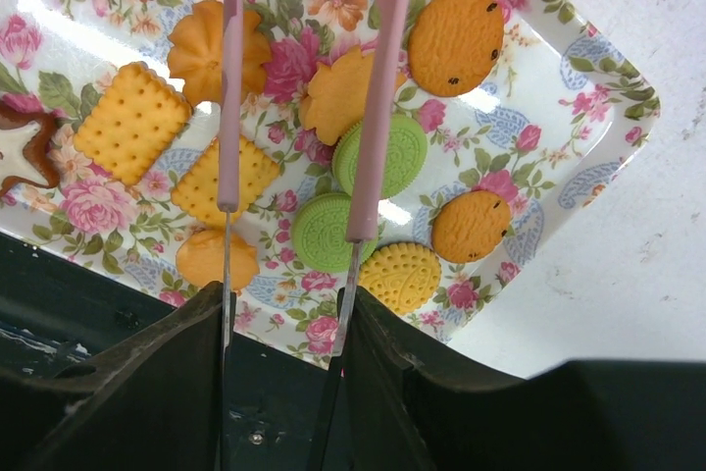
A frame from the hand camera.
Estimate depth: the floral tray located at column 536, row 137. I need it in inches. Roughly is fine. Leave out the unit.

8

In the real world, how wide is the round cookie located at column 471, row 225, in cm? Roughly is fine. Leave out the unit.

4

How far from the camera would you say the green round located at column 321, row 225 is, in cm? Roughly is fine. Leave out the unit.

21

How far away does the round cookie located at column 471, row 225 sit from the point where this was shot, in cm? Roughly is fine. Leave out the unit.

22

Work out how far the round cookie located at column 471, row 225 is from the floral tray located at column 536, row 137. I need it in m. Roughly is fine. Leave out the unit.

0.05

